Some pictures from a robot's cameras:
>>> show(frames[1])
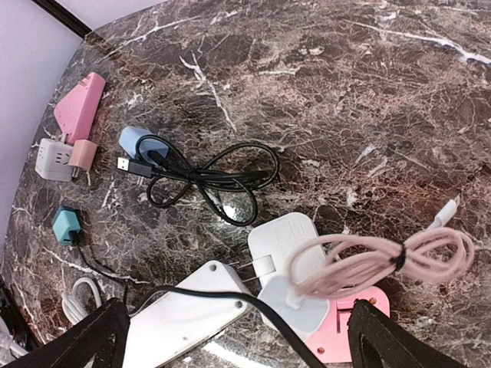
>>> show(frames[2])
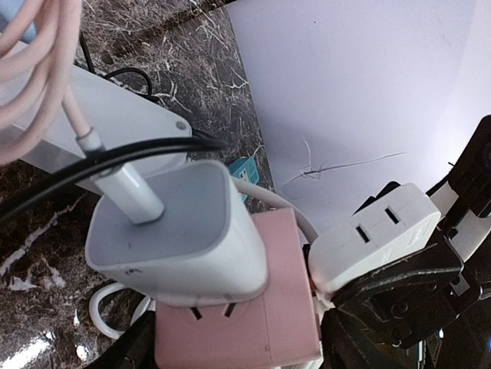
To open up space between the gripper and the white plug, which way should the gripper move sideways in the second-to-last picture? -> right
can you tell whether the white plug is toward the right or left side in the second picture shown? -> right
